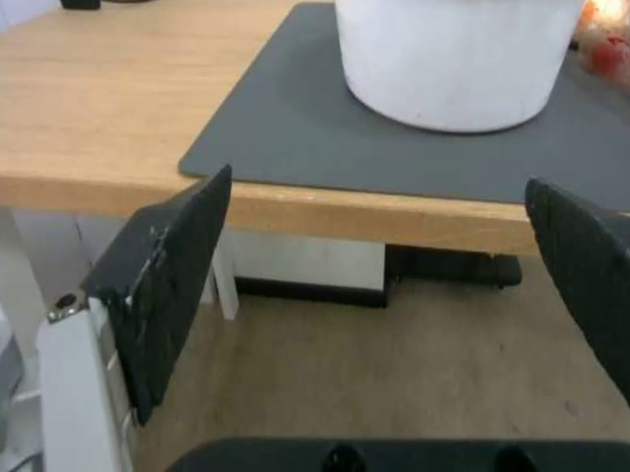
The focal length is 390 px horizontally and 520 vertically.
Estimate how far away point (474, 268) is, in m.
1.278
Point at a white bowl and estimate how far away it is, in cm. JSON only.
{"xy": [458, 16], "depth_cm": 25.4}
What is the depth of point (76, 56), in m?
0.447
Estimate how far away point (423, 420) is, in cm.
96.8
